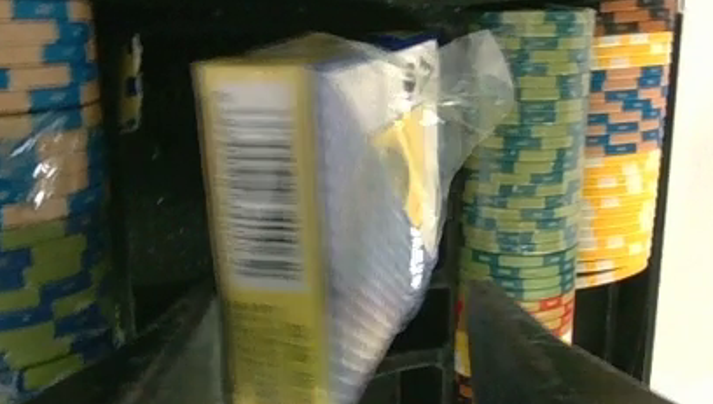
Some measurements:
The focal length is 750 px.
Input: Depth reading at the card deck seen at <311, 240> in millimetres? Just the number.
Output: 124
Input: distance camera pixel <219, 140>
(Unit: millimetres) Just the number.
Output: 122
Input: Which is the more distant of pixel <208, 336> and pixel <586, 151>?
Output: pixel <586, 151>
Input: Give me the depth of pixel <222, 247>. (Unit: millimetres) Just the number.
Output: 127
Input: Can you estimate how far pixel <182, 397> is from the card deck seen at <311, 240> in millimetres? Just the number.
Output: 36
